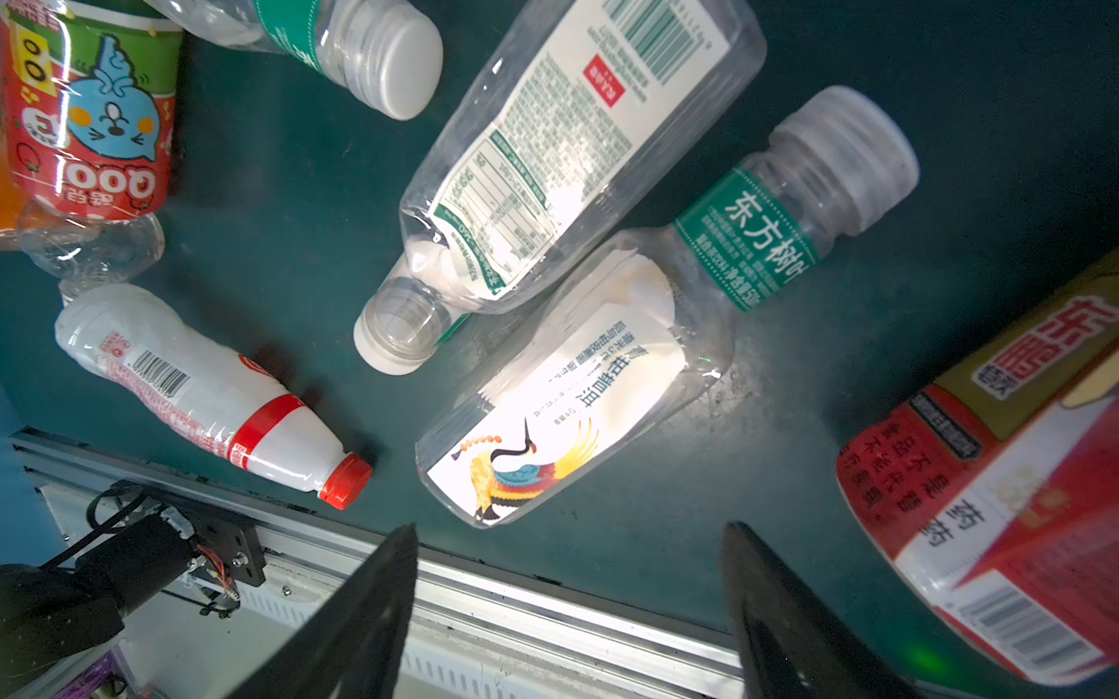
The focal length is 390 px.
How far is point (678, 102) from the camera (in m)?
0.111
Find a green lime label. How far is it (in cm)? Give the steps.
Location: (740, 231)
Edges: (709, 190), (783, 286)
Size in pixels = √((783 − 709)² + (286 − 190)²) = 121 px
Actual size ≈ 3.7 cm
Depth = focal length × actual size / size in pixels = 390 × 3.7 / 121 = 11.9 cm
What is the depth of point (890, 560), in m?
0.125
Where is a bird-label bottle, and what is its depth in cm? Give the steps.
Location: (623, 350)
Edges: (446, 504), (882, 112)
Size in pixels = √((882 − 446)² + (504 − 112)²) = 586 px
Actual size ≈ 19.7 cm
Depth = focal length × actual size / size in pixels = 390 × 19.7 / 586 = 13.1 cm
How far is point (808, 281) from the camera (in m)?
0.162
